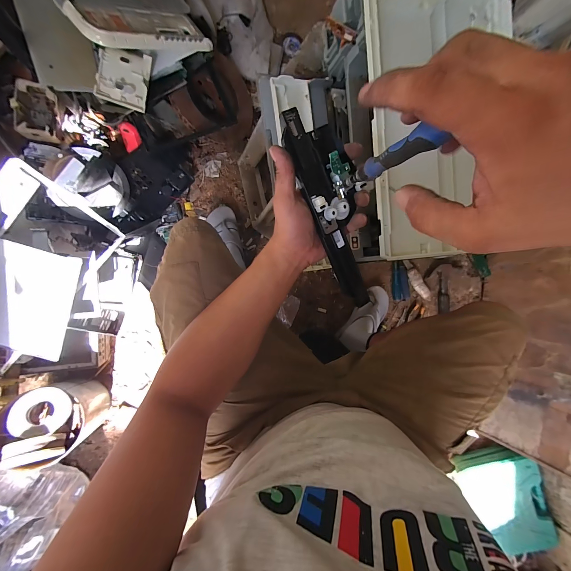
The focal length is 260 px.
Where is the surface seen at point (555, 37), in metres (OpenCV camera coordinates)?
(0.984, -0.905, 0.947)

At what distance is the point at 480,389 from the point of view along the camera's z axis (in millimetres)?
420

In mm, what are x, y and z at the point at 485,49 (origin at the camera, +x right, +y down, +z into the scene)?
(95, -112, 123)

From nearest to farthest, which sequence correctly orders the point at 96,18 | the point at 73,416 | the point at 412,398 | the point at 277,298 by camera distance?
the point at 277,298 → the point at 412,398 → the point at 96,18 → the point at 73,416

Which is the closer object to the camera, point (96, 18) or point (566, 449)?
point (96, 18)

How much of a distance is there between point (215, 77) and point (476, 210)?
0.771 meters

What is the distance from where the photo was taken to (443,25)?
40.6 centimetres

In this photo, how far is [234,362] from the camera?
29.8 centimetres

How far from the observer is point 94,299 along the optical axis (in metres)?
0.588

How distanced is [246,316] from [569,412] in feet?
3.366

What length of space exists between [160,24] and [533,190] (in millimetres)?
783

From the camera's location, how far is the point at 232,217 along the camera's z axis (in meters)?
0.815

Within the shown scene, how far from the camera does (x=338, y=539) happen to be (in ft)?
0.658

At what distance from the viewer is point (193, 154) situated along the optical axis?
78.4 cm

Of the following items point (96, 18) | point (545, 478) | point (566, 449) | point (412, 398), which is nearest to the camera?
point (412, 398)

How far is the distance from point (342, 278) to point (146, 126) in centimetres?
65.3

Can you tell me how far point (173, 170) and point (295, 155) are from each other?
0.577 metres

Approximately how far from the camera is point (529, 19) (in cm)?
92.7

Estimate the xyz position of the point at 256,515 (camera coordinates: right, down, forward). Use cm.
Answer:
(-2.1, 17.0, 19.2)

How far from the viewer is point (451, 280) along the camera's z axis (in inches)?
36.06

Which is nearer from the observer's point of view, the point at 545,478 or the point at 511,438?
the point at 511,438

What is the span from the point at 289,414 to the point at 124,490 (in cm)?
21.5
